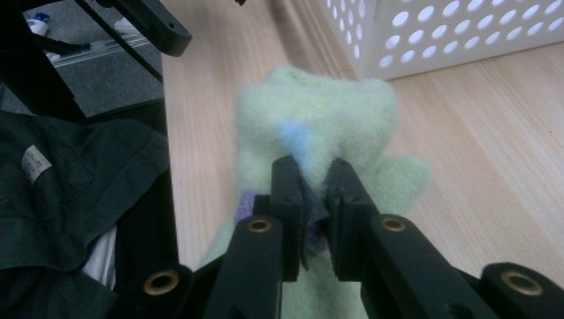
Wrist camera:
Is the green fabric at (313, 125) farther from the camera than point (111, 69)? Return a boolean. false
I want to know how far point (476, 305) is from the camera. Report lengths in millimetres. It's about 46 mm away.
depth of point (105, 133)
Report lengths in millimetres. That's 301 mm.
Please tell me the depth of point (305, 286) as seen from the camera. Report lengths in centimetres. That's 9.7 cm.
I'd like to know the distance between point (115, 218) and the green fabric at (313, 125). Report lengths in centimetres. Roughly 22.9 cm.
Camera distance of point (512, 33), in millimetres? Estimated at 192 mm.
